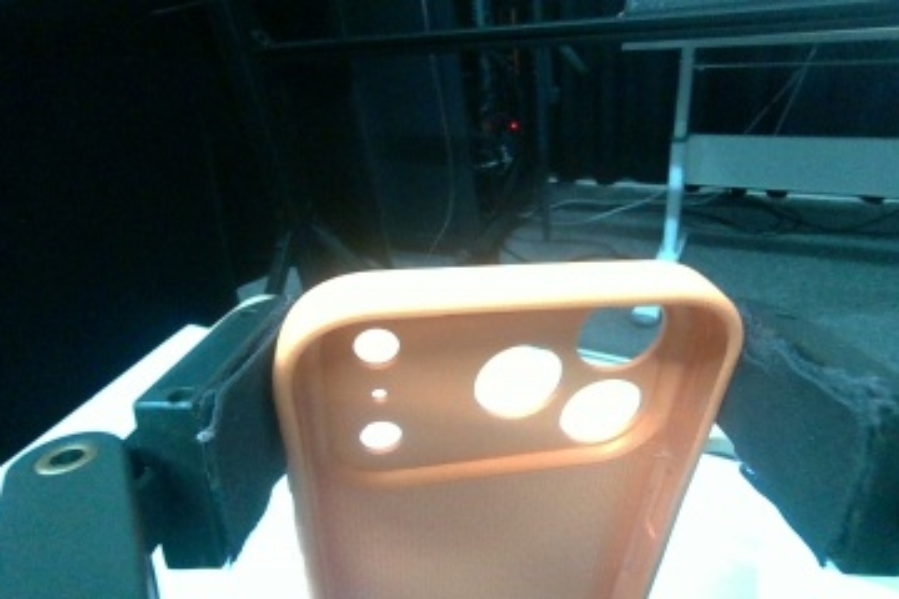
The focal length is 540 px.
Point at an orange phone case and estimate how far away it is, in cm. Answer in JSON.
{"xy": [493, 455], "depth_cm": 9.3}
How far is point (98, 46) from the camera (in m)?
1.077
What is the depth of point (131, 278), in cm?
122.2
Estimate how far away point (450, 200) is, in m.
1.616
